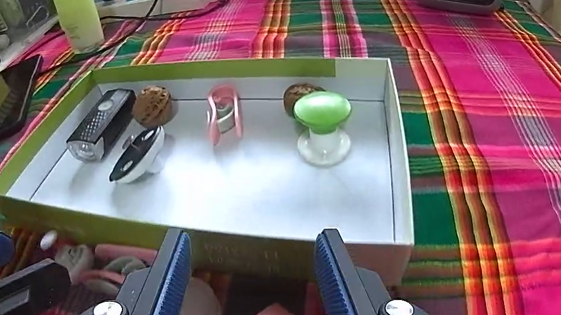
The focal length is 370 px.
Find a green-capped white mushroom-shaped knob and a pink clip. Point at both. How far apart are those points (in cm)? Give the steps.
Green-capped white mushroom-shaped knob: at (323, 111), depth: about 20.4 cm
Pink clip: at (223, 98), depth: about 25.6 cm
Difference in the image plane: about 6.1 cm
Depth difference = 25.6 - 20.4 = 5.2 cm
Straight-line distance = sqrt(difference in the image plane^2 + depth difference^2) = sqrt(6.1^2 + 5.2^2) = 8.0 cm
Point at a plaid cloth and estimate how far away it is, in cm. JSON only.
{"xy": [553, 222], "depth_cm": 15.1}
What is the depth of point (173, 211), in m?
0.21
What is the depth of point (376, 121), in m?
0.24
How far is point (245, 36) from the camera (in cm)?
37.0
